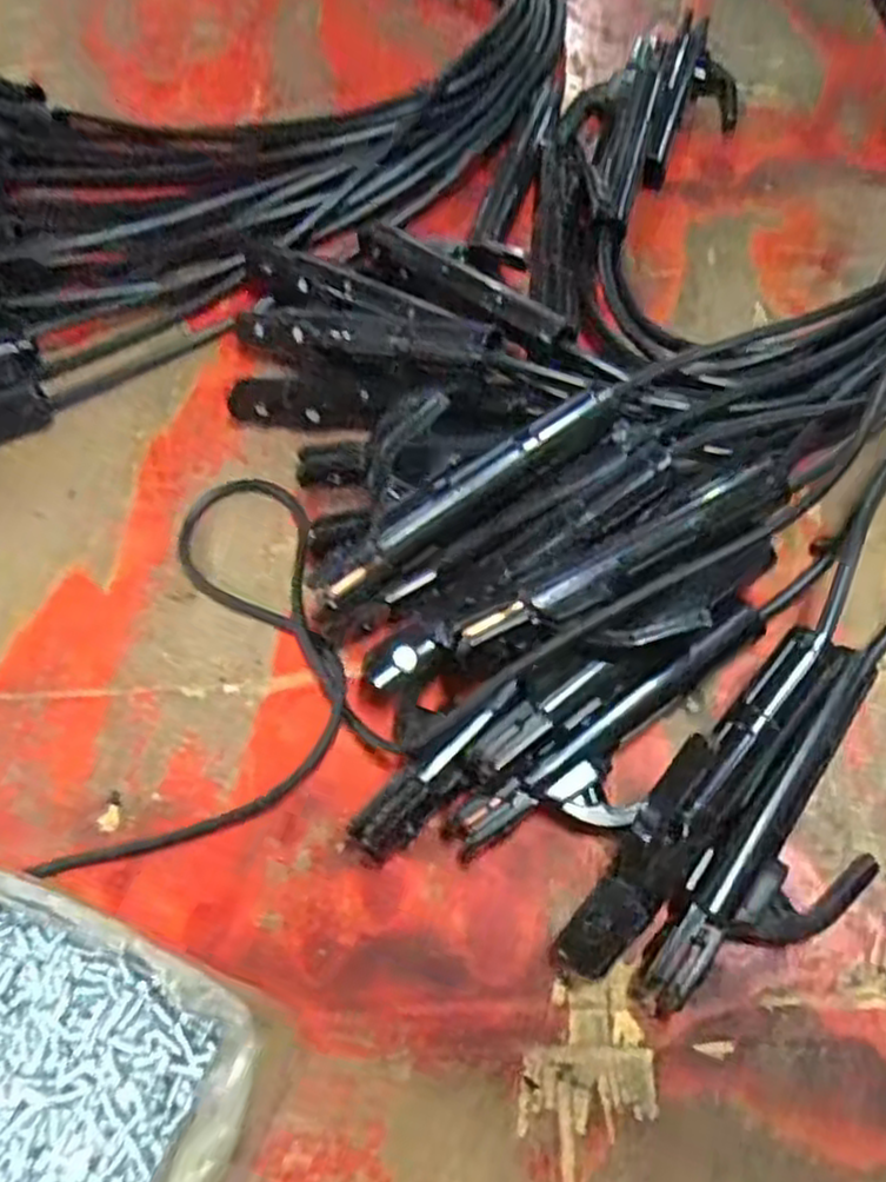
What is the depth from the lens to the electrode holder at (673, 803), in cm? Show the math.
Edges: (806, 629), (575, 976)
True size parallel to the image plane ~ 20.1 cm
Apparent size = sqrt((806 - 575)**2 + (976 - 629)**2) = 417 px
Focal length ~ 860 px
Distance = focal length * true size / apparent size = 860 * 20.1 / 417 = 41.5 cm
